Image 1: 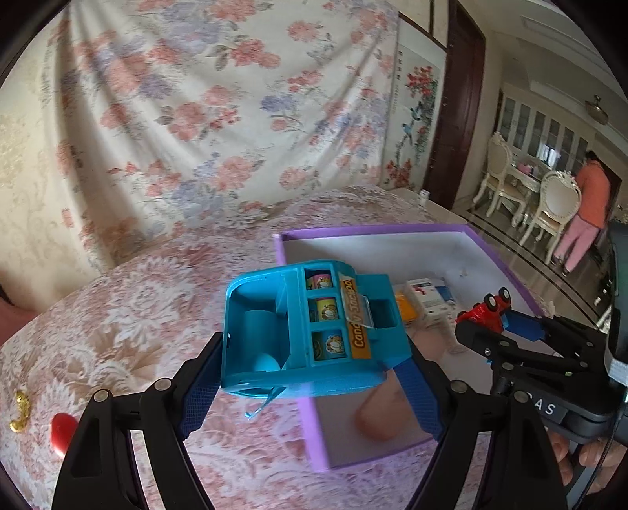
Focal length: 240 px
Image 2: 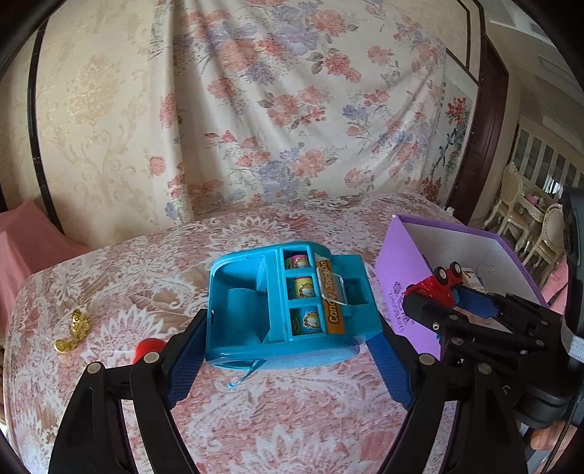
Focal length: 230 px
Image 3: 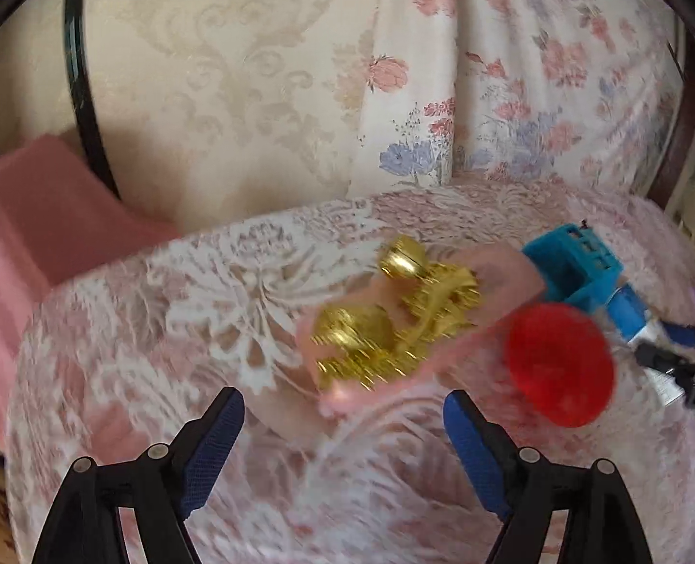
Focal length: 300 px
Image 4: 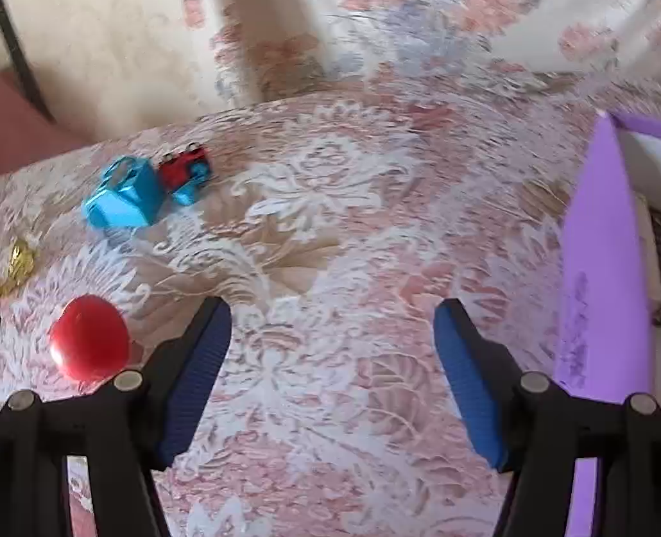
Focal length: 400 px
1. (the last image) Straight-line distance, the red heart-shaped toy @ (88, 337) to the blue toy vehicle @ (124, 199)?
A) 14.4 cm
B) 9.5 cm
A) 14.4 cm
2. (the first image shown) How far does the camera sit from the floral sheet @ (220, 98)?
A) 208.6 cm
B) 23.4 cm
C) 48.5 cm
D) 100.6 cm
C) 48.5 cm
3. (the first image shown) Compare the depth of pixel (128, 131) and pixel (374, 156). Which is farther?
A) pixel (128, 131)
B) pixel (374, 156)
B) pixel (374, 156)
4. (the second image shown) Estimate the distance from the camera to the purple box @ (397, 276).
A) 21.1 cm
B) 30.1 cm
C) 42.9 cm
B) 30.1 cm
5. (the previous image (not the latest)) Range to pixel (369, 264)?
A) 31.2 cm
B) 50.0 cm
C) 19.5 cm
C) 19.5 cm
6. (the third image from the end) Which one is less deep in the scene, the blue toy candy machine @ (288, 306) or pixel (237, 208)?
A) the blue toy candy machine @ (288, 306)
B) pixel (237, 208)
A) the blue toy candy machine @ (288, 306)
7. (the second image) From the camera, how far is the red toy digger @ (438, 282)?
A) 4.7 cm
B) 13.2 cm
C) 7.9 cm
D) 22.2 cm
B) 13.2 cm
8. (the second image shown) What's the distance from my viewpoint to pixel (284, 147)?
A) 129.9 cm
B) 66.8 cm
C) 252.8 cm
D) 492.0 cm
B) 66.8 cm
